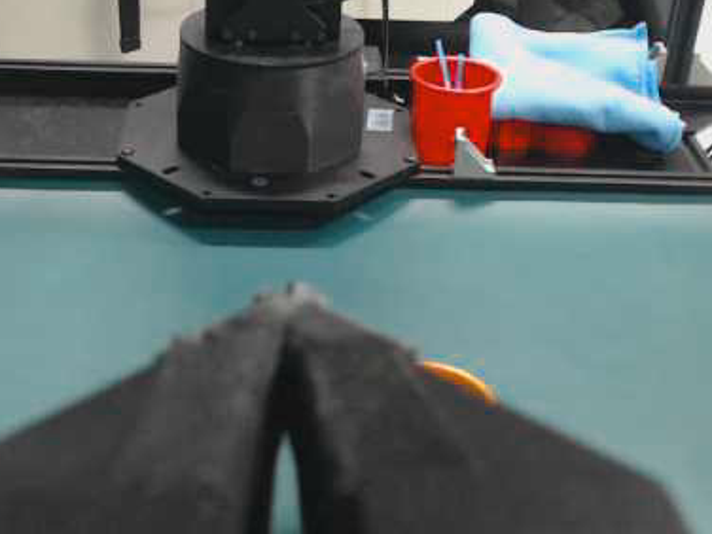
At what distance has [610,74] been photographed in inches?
37.96

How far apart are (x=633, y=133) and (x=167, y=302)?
1.297ft

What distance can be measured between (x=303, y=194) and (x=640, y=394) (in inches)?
9.75

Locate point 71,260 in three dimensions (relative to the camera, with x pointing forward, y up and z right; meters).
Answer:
(0.746, 0.004, -0.179)

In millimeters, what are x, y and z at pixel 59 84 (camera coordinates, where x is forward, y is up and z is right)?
(966, 149, -240)

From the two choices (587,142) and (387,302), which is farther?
(587,142)

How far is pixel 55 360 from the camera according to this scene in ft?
2.155

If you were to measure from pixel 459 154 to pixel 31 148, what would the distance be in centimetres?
31.1

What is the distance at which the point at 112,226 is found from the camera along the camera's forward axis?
0.790 m

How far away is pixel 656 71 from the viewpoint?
97.6 centimetres

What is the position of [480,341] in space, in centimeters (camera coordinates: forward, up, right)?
(69.7, -4.3, 7.1)

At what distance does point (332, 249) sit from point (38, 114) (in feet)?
0.985

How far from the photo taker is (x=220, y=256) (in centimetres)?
76.3

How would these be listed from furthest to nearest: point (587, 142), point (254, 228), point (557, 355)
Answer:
1. point (587, 142)
2. point (254, 228)
3. point (557, 355)

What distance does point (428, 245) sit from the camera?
0.793 metres

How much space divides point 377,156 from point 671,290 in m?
0.214

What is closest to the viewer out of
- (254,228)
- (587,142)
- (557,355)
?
(557,355)

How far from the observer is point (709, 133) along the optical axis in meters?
1.030

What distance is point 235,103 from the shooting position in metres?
0.746

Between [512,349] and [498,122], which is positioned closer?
[512,349]

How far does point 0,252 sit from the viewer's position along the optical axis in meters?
0.747

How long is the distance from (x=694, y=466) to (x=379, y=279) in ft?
0.727

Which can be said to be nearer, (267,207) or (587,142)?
(267,207)
